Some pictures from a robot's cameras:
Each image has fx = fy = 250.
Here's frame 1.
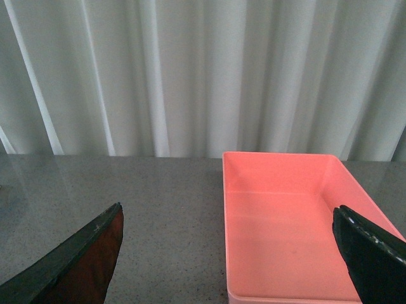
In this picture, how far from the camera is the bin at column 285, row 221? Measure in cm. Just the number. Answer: 51.6
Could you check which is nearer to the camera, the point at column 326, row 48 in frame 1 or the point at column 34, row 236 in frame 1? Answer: point at column 34, row 236 in frame 1
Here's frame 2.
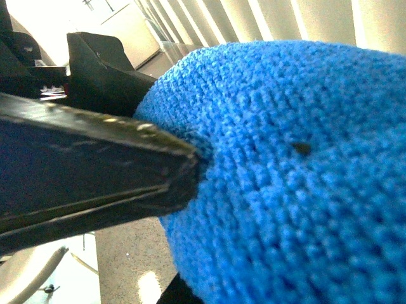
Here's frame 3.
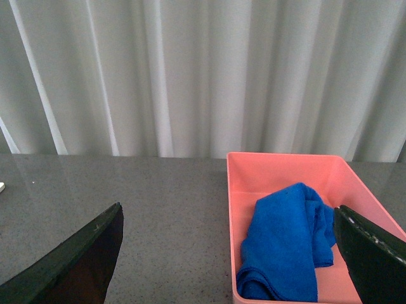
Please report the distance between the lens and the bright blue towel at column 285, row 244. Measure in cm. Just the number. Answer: 39.0
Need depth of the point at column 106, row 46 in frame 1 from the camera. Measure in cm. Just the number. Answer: 60.4
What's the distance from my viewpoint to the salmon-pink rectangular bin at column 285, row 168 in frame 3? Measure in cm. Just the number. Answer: 56.1
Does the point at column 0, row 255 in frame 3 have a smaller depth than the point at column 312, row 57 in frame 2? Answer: nope
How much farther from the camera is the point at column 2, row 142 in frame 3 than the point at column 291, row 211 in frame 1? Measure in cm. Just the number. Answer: 21.6
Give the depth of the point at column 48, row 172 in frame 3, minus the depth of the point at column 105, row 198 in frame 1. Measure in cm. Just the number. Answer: 9.4
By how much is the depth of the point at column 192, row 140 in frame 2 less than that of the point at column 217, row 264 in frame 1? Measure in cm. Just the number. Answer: 35.9
